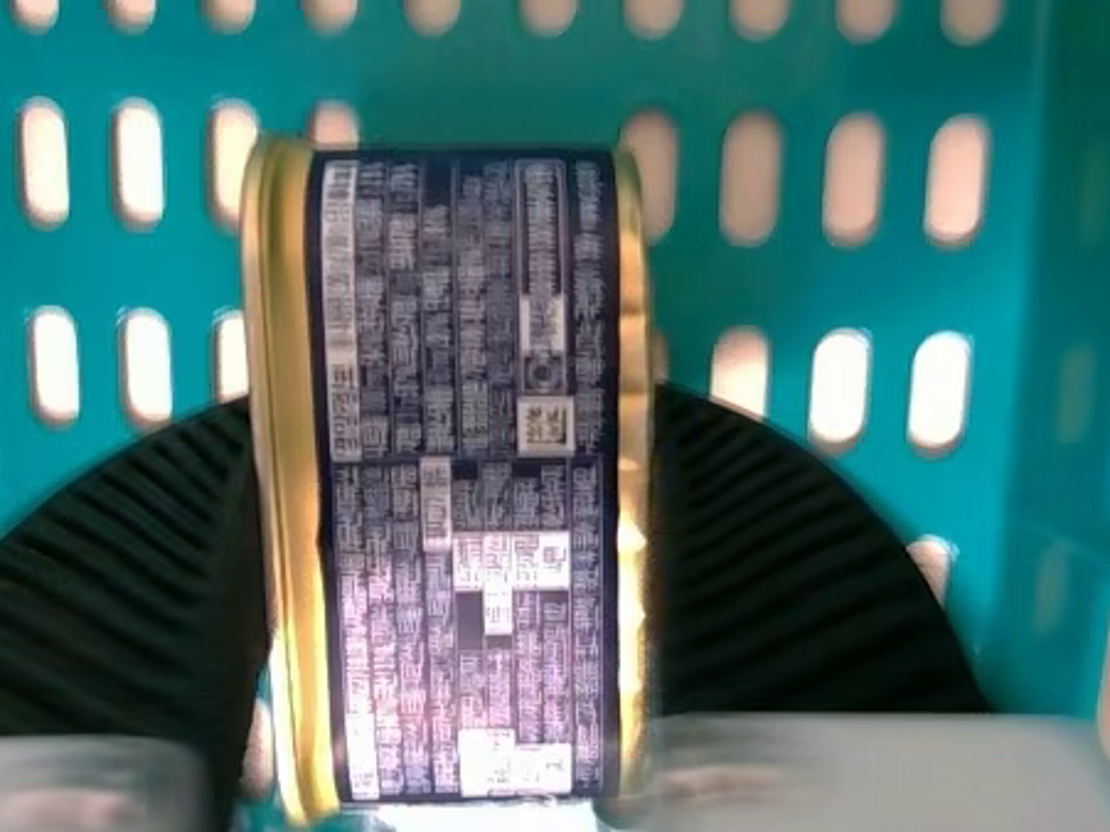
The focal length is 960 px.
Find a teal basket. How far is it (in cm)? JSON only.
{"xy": [963, 119], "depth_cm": 16.3}
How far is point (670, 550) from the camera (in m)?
0.098
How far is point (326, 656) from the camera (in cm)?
12.5
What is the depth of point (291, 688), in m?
0.126
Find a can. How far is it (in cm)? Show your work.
Location: (449, 299)
Endpoints: (436, 148), (479, 798)
Size in pixels = sqrt((479 - 436)^2 + (798 - 148)^2) = 651 px
True size: about 8.6 cm
Depth = focal length * true size / size in pixels = 960 * 8.6 / 651 = 12.7 cm
